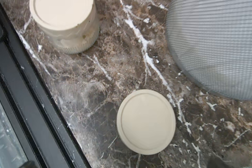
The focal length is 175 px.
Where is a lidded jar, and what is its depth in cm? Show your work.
Position in the image: (63, 6)
Edges: (35, 21), (95, 6)
Apparent span = sqrt((95 - 35)**2 + (21 - 6)**2) = 62 px
Actual span ~ 7.4 cm
Depth = focal length * actual span / apparent span = 175 * 7.4 / 62 = 20.9 cm
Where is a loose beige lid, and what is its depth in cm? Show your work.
Position in the image: (145, 121)
Edges: (116, 122), (176, 122)
Apparent span = 176 - 116 = 60 px
Actual span ~ 8.0 cm
Depth = focal length * actual span / apparent span = 175 * 8.0 / 60 = 23.3 cm
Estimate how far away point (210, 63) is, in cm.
21.0
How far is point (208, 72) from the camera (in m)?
0.22
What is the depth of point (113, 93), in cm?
26.2
